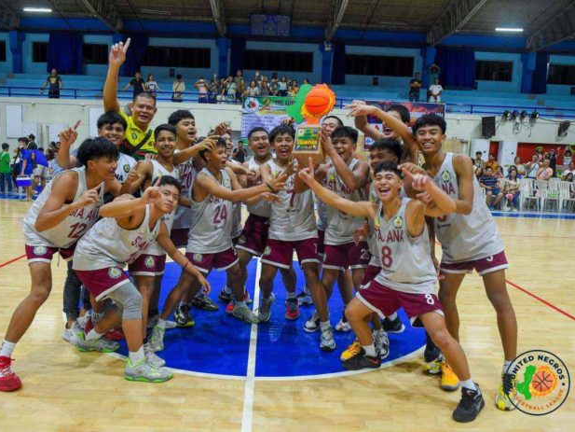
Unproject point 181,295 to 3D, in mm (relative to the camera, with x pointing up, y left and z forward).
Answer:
(-740, 994, 4324)

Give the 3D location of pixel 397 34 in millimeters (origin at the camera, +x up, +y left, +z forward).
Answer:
(9208, -5591, 23877)

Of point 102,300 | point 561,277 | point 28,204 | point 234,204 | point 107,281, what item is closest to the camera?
point 107,281

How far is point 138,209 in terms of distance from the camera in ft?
11.2

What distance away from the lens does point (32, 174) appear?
14.8 metres

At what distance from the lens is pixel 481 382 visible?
12.4ft

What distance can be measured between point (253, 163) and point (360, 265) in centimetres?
175

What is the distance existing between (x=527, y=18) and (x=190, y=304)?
932 inches

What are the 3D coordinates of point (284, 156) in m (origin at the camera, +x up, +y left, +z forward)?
(0.59, 0.03, 4.63)

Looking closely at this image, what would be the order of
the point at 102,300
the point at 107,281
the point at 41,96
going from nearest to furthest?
the point at 107,281 → the point at 102,300 → the point at 41,96

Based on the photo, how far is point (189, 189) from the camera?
4.73 metres

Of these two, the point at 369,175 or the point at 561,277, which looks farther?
the point at 561,277

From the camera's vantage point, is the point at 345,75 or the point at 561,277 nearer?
the point at 561,277

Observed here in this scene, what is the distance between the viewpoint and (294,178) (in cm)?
460

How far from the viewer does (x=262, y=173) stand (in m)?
4.60

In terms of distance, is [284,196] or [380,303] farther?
[284,196]

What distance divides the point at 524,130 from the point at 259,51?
42.6ft

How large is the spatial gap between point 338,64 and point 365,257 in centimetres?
2112

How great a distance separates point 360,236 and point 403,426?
58.3 inches

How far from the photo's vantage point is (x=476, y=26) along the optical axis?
2300cm

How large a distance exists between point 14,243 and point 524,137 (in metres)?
20.1

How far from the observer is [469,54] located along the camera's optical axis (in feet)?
79.2

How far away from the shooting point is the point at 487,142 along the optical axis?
20213mm
